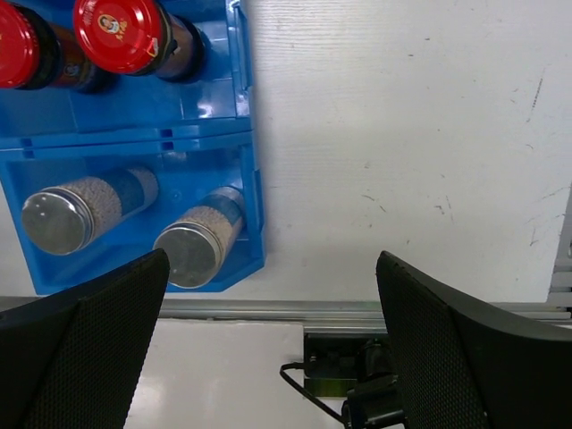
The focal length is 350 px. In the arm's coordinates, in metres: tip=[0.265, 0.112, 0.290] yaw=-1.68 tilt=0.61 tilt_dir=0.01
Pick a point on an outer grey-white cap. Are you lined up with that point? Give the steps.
Outer grey-white cap: at (56, 221)
Going straight down, the gripper lands at: (302, 169)
Error right in the image ≈ -0.198 m
Error up in the image ≈ -0.025 m
Image right, in the arm's axes = (cos(yaw), sin(yaw)) = (cos(-1.68), sin(-1.68)) = (-0.109, -0.994)
Image up, in the arm's axes = (-sin(yaw), cos(yaw)) = (0.994, -0.109)
Move = error right × image right + error up × image up = -0.198 × (-0.109, -0.994) + (-0.025) × (0.994, -0.109) = (-0.003, 0.200) m
New position = tip + move = (0.265, 0.112) + (-0.003, 0.200) = (0.262, 0.312) m
Distance to move = √((-0.003)² + 0.200²) = 0.200 m
Lined up (within 0.02 m)? 0.200 ≥ 0.02, so no
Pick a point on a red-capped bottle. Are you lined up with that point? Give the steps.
Red-capped bottle: at (134, 37)
Going straight down, the gripper lands at: (302, 169)
Error right in the image ≈ -0.119 m
Error up in the image ≈ 0.116 m
Image right, in the arm's axes = (cos(yaw), sin(yaw)) = (cos(-1.68), sin(-1.68)) = (-0.109, -0.994)
Image up, in the arm's axes = (-sin(yaw), cos(yaw)) = (0.994, -0.109)
Move = error right × image right + error up × image up = -0.119 × (-0.109, -0.994) + 0.116 × (0.994, -0.109) = (0.128, 0.106) m
New position = tip + move = (0.265, 0.112) + (0.128, 0.106) = (0.393, 0.218) m
Distance to move = √(0.128² + 0.106²) = 0.166 m
Lined up (within 0.02 m)? 0.166 ≥ 0.02, so no
